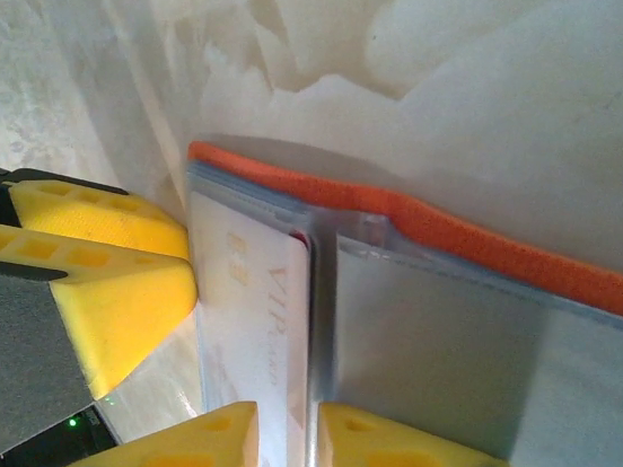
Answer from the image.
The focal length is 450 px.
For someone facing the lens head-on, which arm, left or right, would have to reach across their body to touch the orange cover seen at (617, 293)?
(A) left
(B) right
B
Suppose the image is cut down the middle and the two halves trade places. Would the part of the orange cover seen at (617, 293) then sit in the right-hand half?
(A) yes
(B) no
B
